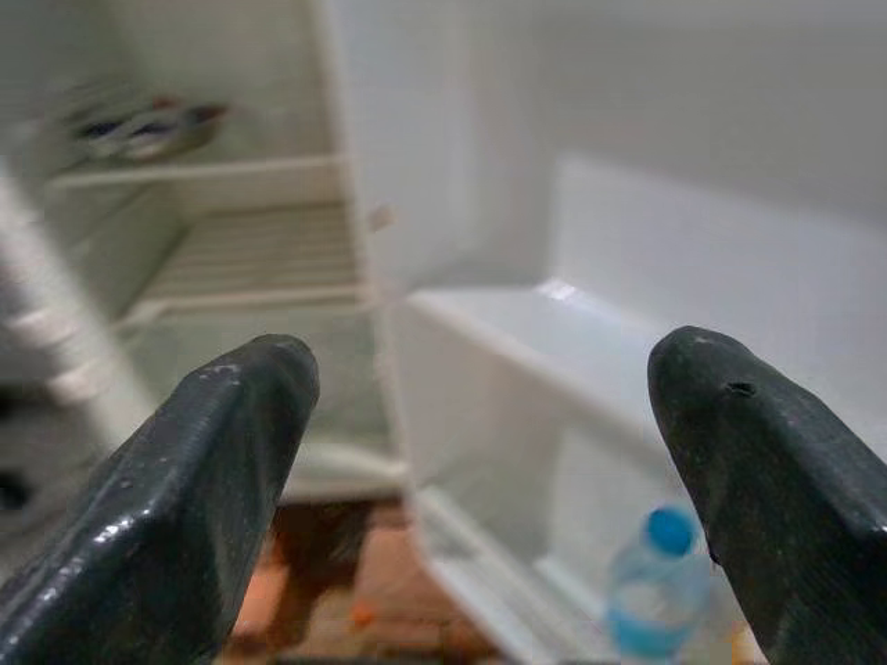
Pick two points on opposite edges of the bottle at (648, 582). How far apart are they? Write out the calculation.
Real size ≈ 6.8 cm
Edge pixels: (610, 578), (709, 591)
Size in pixels = √((709 − 610)² + (591 − 578)²) = 100 px
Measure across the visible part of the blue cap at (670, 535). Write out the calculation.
Real size ≈ 3.0 cm
Edge pixels: (670, 507), (670, 554)
Size in pixels = 554 − 507 = 47 px
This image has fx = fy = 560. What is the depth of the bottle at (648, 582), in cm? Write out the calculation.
Depth = focal length × real size ÷ size in pixels = 560 × 6.8 ÷ 100 = 38.1 cm
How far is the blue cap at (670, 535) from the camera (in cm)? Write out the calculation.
Depth = focal length × real size ÷ size in pixels = 560 × 3.0 ÷ 47 = 35.7 cm
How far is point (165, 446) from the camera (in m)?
0.062
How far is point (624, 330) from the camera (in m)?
0.347
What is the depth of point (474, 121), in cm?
37.4
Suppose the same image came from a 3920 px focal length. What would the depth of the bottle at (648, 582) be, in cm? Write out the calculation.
Depth = focal length × real size ÷ size in pixels = 3920 × 6.8 ÷ 100 = 266.6 cm
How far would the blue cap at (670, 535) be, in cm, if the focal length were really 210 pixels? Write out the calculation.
Depth = focal length × real size ÷ size in pixels = 210 × 3.0 ÷ 47 = 13.4 cm
